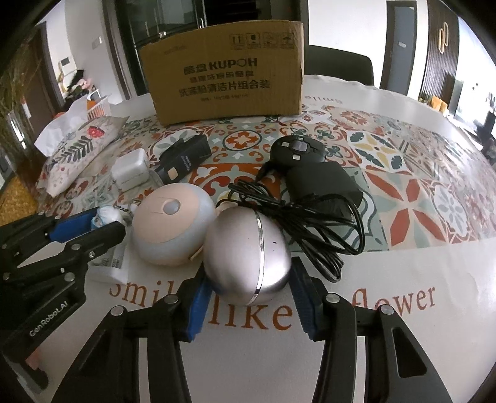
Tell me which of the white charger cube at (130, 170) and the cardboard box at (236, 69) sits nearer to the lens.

The white charger cube

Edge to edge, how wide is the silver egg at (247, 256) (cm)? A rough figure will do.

5 centimetres

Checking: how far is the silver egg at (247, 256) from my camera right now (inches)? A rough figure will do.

4 inches

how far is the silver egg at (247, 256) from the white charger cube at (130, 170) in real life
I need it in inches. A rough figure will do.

7 inches

